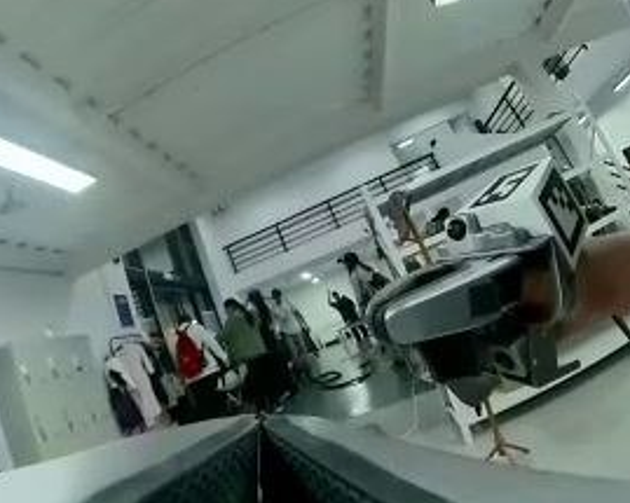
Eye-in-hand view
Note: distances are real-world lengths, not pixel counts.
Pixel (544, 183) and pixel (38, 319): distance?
400.3 centimeters
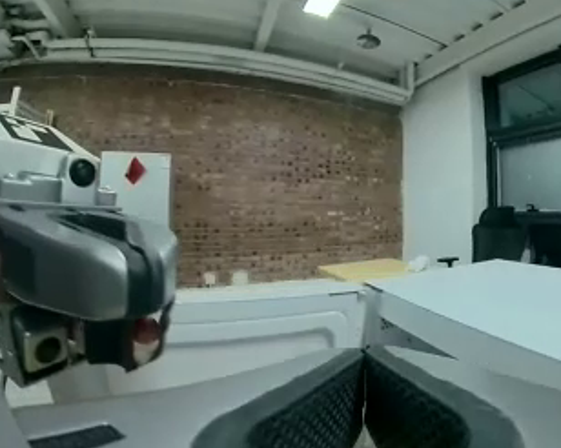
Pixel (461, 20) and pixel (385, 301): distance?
291.8 centimeters
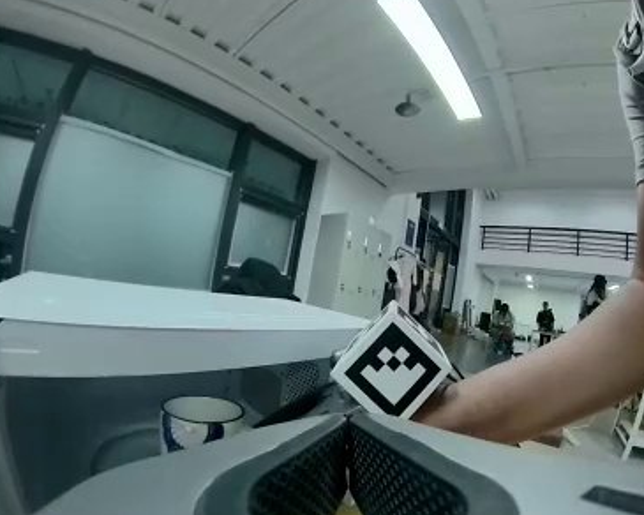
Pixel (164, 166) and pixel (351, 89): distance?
188.5 centimeters
